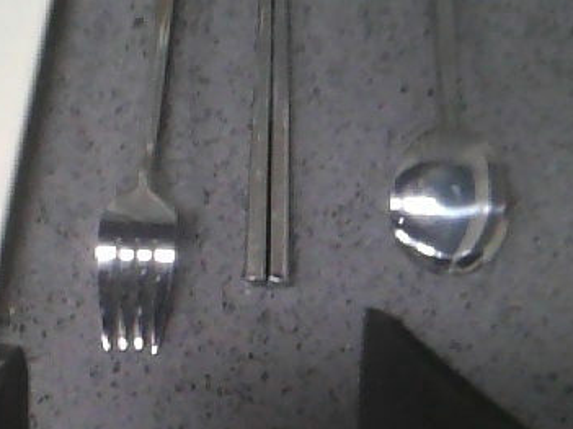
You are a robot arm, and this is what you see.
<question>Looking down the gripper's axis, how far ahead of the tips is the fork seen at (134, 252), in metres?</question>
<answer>Still 0.131 m.</answer>
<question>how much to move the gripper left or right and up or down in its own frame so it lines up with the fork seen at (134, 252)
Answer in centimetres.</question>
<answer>You'd move 1.9 cm to the left and 4.0 cm down.</answer>
